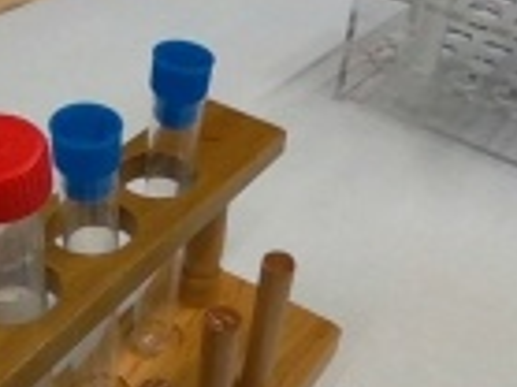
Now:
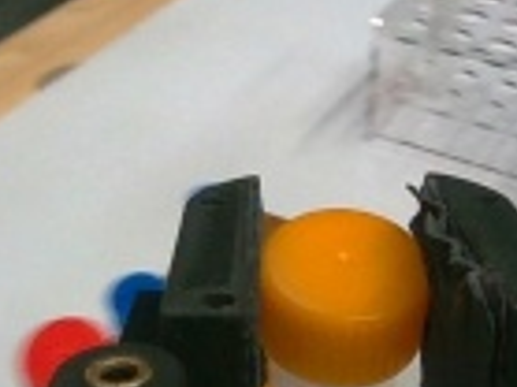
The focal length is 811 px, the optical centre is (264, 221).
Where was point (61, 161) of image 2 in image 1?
[13, 80]
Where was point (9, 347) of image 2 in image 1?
out of view
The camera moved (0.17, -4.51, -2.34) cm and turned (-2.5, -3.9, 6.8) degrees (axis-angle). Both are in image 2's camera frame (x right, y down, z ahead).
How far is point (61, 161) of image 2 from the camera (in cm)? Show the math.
In image 1: (13, 80)
Lens distortion: small
With the camera's turn undone = (13, 80) rotated by (2.5, 3.9, -6.8) degrees = (54, 74)
Disparity in y = 74 − 161 = -87 px
Pixels from centre = 74 − 221 = -147 px
Depth = (focal length × move down − pixels from centre × move ahead) ÷ disparity = (811 × (-4.51) − (-147) × (-2.34)) ÷ (-87) = (-3657.61 − 343.98) ÷ (-87) = -4001.59 ÷ (-87) = 46.0 cm
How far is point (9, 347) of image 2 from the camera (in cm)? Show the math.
In image 1: out of view, so can't triangulate
Depth ≈ 35.3 cm
